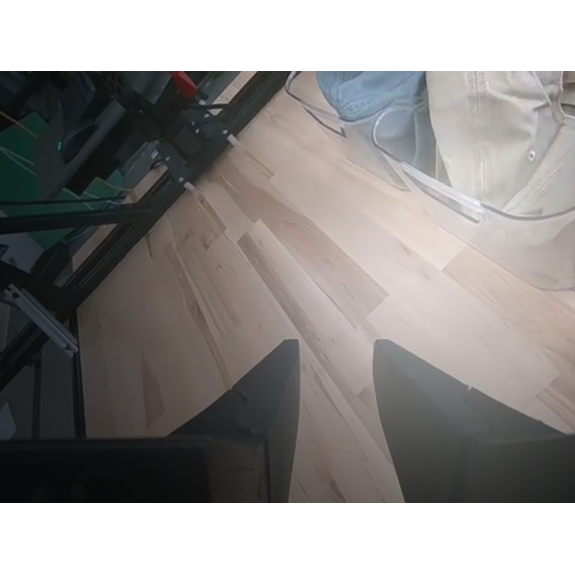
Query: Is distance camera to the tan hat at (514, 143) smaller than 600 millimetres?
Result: Yep
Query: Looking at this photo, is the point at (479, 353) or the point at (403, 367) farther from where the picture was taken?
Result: The point at (479, 353)
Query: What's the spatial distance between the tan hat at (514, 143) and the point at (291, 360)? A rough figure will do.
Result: 280 millimetres
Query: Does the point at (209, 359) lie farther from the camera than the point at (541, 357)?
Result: Yep
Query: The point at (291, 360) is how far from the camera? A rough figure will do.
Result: 89 millimetres
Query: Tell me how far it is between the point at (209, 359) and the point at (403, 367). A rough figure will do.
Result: 381 millimetres
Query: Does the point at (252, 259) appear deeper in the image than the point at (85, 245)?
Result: Nope
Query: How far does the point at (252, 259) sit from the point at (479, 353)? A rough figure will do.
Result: 287 millimetres
